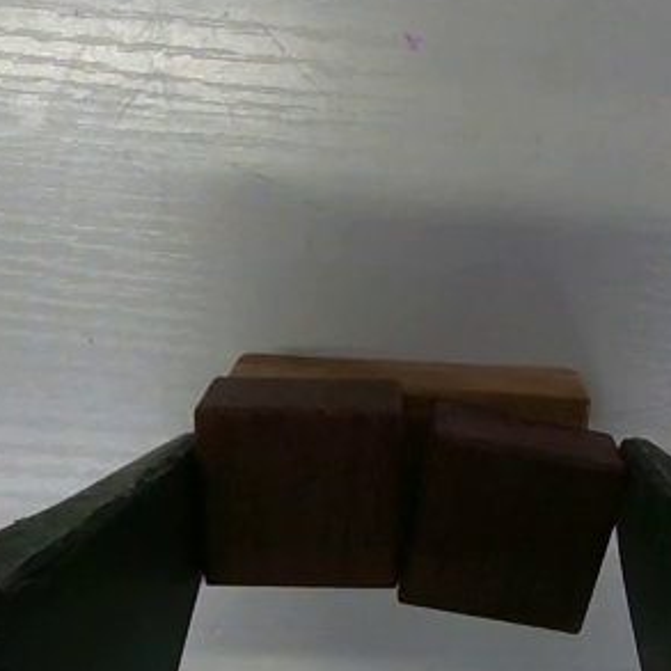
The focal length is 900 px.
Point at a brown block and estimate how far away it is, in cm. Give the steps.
Position in the image: (301, 459)
Edge pixels: (298, 381), (298, 585)
Size in pixels = 585 − 381 = 204 px
Real size ≈ 3.2 cm
Distance from the camera = focal length × real size ÷ size in pixels = 900 × 3.2 ÷ 204 = 14.1 cm
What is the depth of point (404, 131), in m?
0.14
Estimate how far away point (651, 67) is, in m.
0.14
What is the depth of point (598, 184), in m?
0.15
